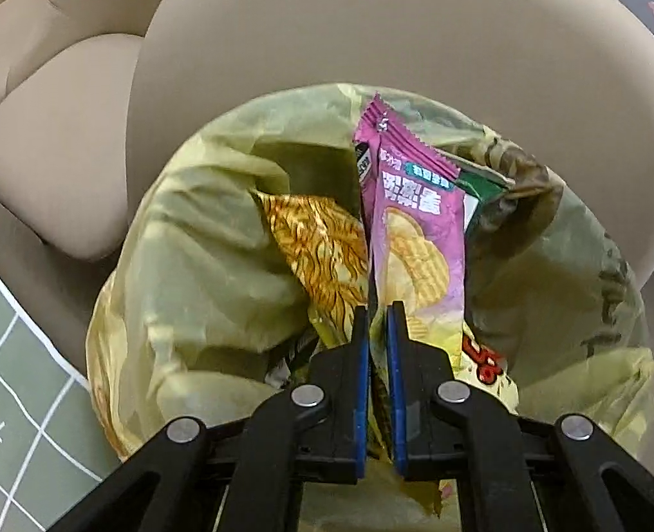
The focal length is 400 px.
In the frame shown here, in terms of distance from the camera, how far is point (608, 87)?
0.521 feet

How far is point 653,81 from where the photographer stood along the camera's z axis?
14.7 centimetres

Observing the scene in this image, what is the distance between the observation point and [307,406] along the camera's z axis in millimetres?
79

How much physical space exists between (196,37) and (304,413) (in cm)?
17.8

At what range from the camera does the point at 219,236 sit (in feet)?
0.478

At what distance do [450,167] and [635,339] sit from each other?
4.57 inches

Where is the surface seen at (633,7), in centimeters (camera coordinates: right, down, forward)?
(42.5, -35.6, 33.7)

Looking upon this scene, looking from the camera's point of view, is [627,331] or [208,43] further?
[208,43]

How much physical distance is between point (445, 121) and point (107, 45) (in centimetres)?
78.6

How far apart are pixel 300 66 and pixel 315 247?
95 mm

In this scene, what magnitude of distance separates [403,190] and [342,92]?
80mm

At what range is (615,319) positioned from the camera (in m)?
0.148

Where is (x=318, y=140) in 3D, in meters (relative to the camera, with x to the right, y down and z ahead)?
(-0.004, -0.058, 0.178)

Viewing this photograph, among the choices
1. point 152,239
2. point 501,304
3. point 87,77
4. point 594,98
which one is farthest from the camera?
point 87,77

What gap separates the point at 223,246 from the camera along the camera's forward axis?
0.148 m

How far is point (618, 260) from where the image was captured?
0.512 ft

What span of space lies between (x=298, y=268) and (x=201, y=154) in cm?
5.7

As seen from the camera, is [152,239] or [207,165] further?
[207,165]

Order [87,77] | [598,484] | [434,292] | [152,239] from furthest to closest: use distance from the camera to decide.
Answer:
[87,77]
[434,292]
[152,239]
[598,484]

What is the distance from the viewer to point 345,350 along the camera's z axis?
0.101m

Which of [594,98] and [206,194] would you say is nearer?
[206,194]

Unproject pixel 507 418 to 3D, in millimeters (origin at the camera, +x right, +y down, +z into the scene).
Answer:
(35, 32, 69)

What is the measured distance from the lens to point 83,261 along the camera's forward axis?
0.563 metres
